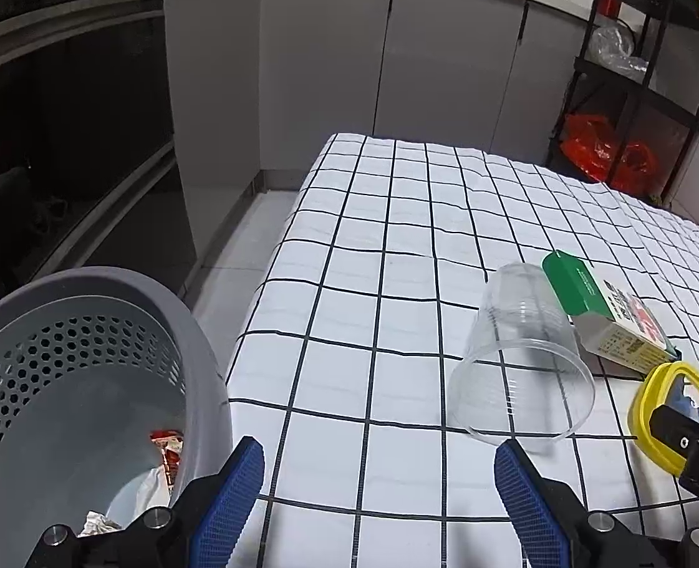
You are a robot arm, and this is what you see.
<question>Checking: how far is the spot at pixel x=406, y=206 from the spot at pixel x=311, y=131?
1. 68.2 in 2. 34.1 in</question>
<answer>2.</answer>
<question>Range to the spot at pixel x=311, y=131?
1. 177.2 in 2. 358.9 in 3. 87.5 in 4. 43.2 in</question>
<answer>4.</answer>
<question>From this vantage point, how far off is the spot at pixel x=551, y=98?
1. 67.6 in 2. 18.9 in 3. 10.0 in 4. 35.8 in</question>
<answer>4.</answer>
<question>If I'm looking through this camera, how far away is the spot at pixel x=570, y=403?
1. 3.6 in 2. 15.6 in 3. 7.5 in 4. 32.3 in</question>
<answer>3.</answer>
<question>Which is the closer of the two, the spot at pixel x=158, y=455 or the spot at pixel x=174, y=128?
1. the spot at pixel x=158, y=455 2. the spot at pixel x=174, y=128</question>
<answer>1.</answer>
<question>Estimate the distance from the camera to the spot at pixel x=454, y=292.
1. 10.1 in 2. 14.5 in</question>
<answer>1.</answer>
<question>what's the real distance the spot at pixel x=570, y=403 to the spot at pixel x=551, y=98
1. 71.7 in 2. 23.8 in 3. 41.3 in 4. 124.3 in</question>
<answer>3.</answer>
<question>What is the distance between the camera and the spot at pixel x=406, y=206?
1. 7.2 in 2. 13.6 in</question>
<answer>2.</answer>
